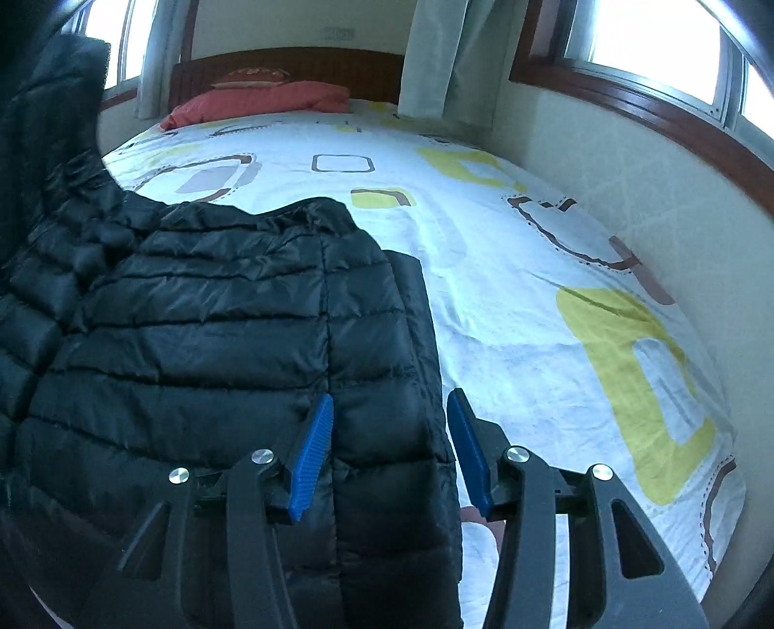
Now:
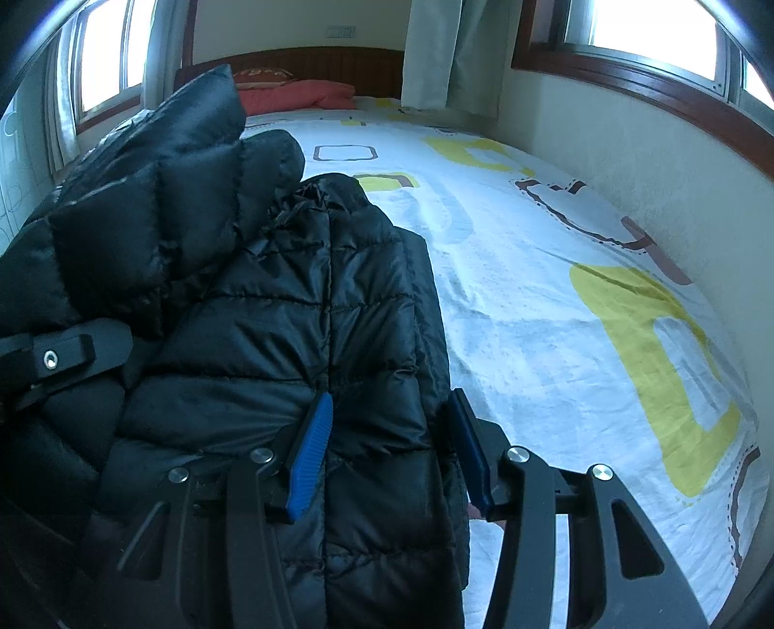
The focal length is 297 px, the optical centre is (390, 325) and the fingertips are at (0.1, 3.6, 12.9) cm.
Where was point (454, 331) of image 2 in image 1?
[449, 355]
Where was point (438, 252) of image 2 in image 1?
[434, 276]
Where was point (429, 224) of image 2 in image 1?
[426, 246]
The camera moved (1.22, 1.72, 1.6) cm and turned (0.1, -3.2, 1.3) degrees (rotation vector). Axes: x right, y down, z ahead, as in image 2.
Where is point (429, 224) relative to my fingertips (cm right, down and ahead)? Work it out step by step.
Same point in image 1: (426, 246)
Lens distortion: too large to triangulate
Depth ≈ 26.8 cm
Right of the camera ≈ 3.7 cm
Down from the camera ≈ -9.6 cm
Offset = (right, down, depth) − fingertips = (3.7, -9.6, 26.8) − (0.1, 3.6, 12.9) = (3.6, -13.2, 13.9) cm
Between the fingers? no
